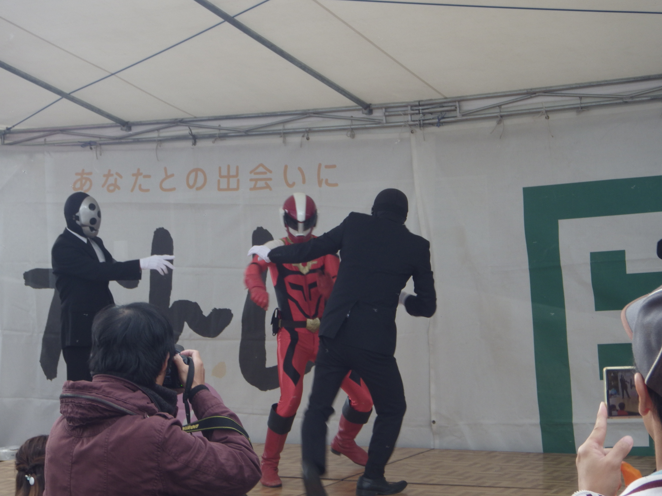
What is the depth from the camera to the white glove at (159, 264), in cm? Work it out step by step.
Edges: (140, 266), (174, 266)
Actual span across the view ≈ 19.7 cm
Span in pixels = 174 - 140 = 34 px
Focal length ≈ 1470 px
Depth = focal length × actual span / span in pixels = 1470 × 19.7 / 34 = 851.7 cm
